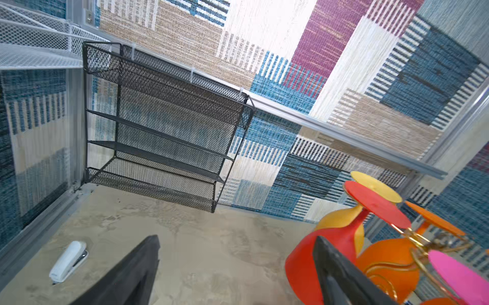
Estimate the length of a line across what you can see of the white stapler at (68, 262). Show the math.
Physical size ~ 4.2 cm
Edge pixels: (60, 255), (76, 269)
Apparent size = sqrt((76 - 60)**2 + (269 - 255)**2) = 21 px
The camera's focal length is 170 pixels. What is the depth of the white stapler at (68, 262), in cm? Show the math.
Depth = focal length * physical size / apparent size = 170 * 4.2 / 21 = 34.0 cm
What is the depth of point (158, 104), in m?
0.497
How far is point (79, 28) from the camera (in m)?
0.371
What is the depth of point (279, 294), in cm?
43.2
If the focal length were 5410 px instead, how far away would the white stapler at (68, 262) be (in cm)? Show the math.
Depth = focal length * physical size / apparent size = 5410 * 4.2 / 21 = 1082.0 cm
